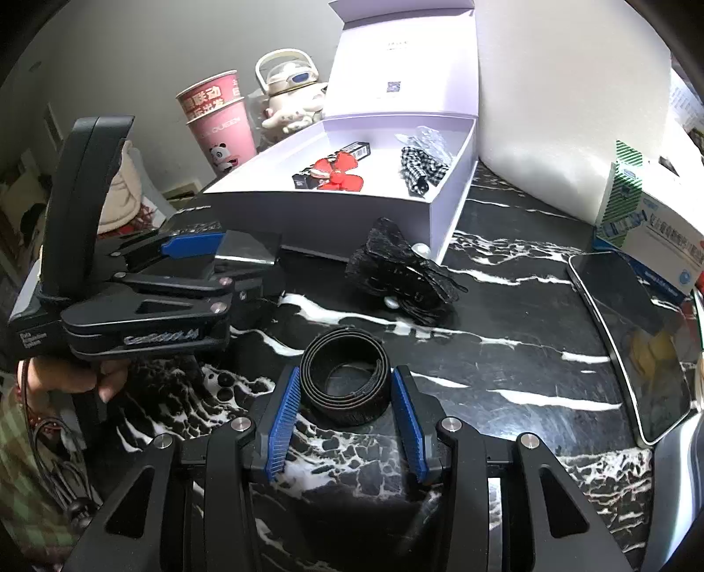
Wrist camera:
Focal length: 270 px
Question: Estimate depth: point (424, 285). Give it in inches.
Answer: approximately 5.5 in

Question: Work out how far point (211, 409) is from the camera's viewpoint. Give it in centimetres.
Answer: approximately 14.2 cm

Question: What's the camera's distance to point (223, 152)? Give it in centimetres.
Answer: approximately 28.9 cm

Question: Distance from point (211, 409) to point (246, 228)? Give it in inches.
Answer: approximately 6.5 in

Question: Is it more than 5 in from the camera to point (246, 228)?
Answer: yes

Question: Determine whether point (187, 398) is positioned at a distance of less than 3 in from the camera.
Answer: no

